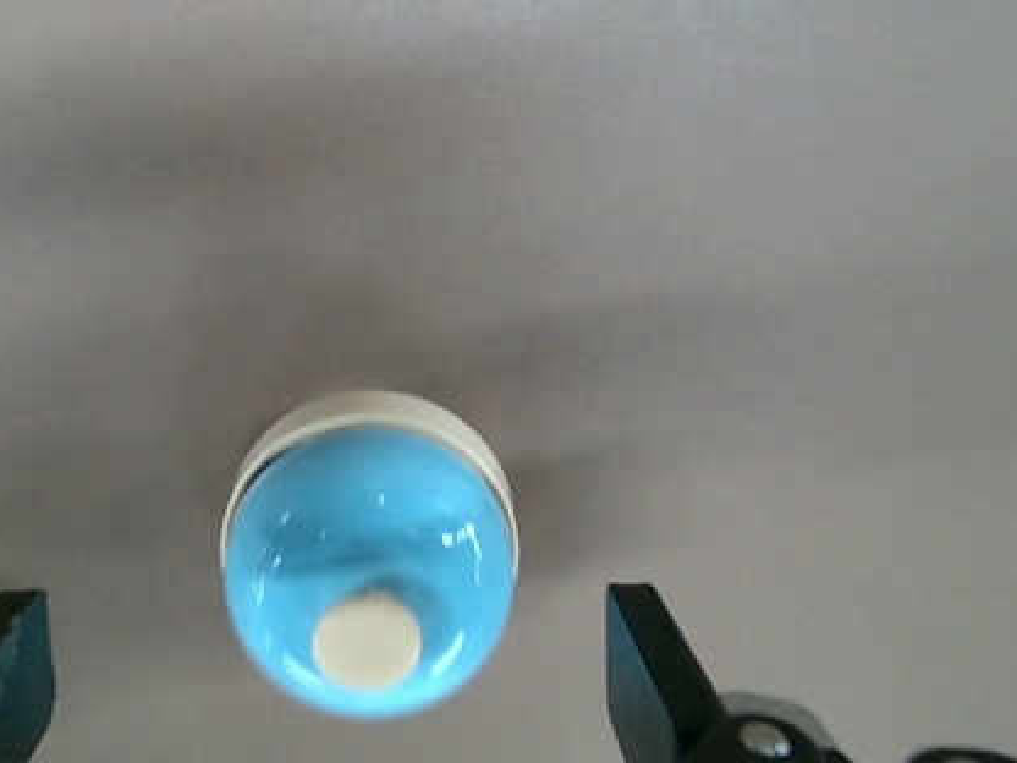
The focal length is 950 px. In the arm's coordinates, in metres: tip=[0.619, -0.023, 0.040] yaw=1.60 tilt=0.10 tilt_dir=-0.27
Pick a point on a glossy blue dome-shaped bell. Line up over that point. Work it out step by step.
Glossy blue dome-shaped bell: at (370, 541)
Spot straight below the gripper: (331, 573)
Offset right in the image: about 0.007 m
Offset up in the image: about 0.005 m
Image right, in the arm's axes = (cos(yaw), sin(yaw)) = (cos(1.60), sin(1.60)) = (-0.029, 1.000)
Image up, in the arm's axes = (-sin(yaw), cos(yaw)) = (-1.000, -0.029)
Move = offset right * image right + offset up * image up = 0.007 * (-0.029, 1.000) + 0.005 * (-1.000, -0.029) = (-0.005, 0.007) m
New position = tip + move = (0.619, -0.023) + (-0.005, 0.007) = (0.614, -0.016) m
Length of the move = sqrt((-0.005)^2 + 0.007^2) = 0.009 m
Lined up already (within 0.02 m)? 0.009 < 0.02, so yes
